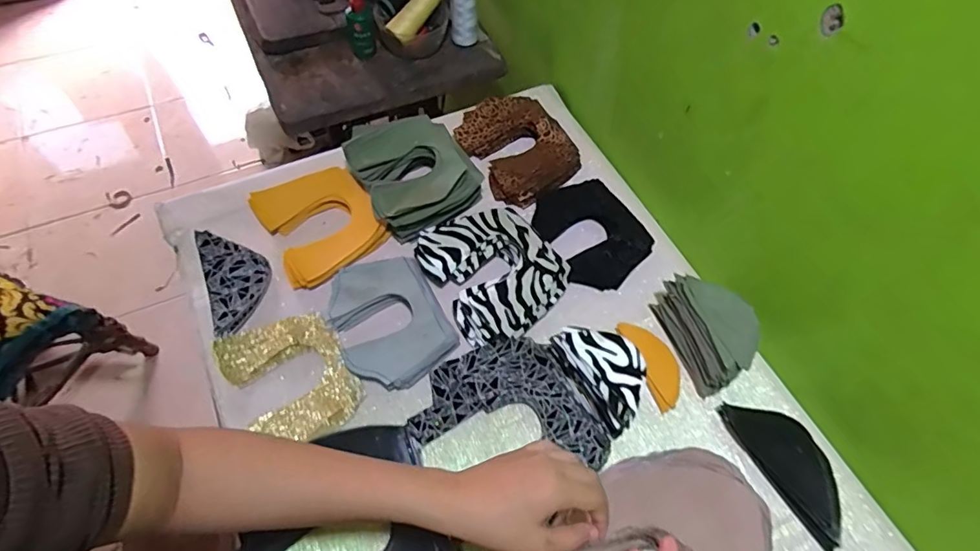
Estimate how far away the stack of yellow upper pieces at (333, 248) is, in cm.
69.1
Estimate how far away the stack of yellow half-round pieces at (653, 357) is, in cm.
62.3
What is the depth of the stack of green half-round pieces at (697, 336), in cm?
59.9
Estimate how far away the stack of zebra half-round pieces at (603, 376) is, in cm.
57.5
